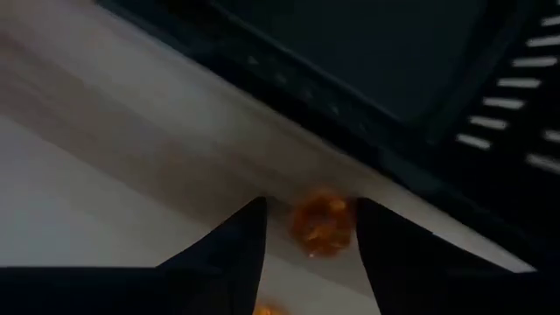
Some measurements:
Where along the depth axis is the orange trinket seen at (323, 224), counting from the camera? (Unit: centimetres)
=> 10.6 cm
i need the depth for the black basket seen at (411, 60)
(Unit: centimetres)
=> 9.7 cm
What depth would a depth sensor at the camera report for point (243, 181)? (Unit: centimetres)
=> 11.1 cm
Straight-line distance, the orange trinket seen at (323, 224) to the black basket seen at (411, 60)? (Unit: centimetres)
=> 6.5 cm
